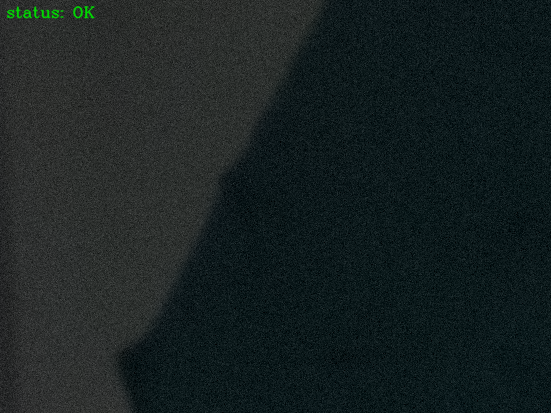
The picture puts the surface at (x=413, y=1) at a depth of 490 millimeters.
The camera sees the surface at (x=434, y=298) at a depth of 445 millimeters.
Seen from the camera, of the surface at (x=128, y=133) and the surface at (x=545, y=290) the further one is the surface at (x=128, y=133).
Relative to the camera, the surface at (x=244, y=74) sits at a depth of 665 millimeters.
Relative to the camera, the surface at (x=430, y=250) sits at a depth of 453 millimeters.
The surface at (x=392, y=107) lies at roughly 496 millimeters from the camera.
